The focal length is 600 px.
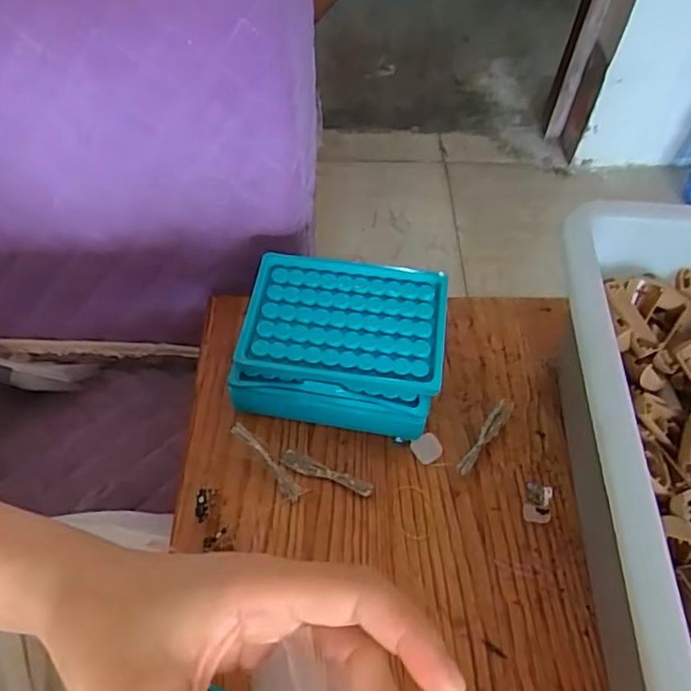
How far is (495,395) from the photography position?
0.447m

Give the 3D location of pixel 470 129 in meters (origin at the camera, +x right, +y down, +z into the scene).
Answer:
(0.345, -0.596, 1.649)

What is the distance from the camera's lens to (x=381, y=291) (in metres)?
0.424

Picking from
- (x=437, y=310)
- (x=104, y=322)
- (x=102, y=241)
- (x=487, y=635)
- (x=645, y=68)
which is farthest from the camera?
(x=645, y=68)

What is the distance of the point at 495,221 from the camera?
1431mm

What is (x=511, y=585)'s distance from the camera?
36.4cm

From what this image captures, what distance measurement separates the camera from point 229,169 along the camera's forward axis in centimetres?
43.1

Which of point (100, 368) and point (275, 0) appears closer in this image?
point (275, 0)

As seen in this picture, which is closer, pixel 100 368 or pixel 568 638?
pixel 568 638

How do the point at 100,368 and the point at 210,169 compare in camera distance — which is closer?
the point at 210,169

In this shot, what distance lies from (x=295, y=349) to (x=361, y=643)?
23.1cm

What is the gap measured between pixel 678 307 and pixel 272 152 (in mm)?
300

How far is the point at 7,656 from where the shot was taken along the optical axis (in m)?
0.318

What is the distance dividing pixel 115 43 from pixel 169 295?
0.647ft

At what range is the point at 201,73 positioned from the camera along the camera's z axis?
0.382 metres

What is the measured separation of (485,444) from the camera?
1.341 ft

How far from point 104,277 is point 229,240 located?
4.33 inches

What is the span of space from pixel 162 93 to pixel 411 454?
0.954 ft

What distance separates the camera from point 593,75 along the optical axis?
1.524 m

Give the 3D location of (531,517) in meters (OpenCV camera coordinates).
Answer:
(0.121, 0.111, 0.387)

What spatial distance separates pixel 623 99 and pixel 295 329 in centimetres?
140.9

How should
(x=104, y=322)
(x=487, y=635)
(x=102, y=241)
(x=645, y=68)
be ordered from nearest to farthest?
1. (x=487, y=635)
2. (x=102, y=241)
3. (x=104, y=322)
4. (x=645, y=68)

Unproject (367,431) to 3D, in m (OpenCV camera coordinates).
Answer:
(0.015, 0.059, 0.411)
